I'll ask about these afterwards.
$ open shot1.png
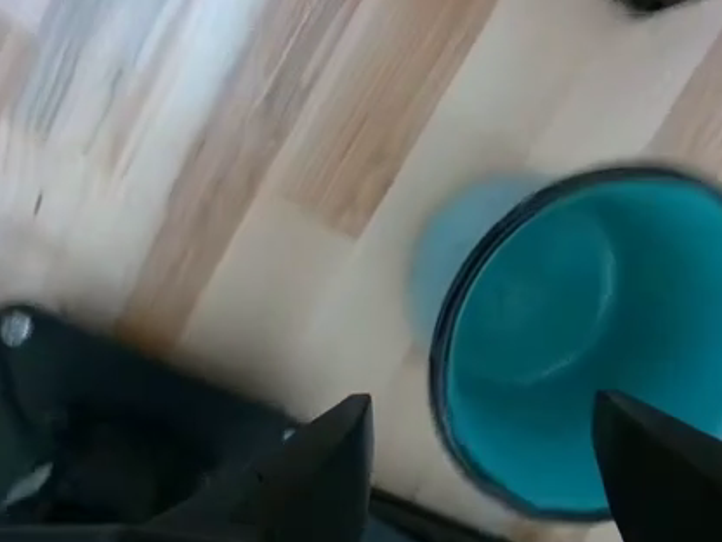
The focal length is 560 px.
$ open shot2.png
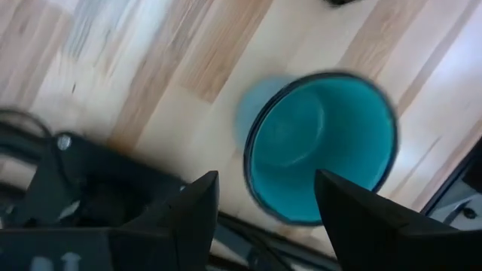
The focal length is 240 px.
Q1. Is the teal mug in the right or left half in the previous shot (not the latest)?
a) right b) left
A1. a

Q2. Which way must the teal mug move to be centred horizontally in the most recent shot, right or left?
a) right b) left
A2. b

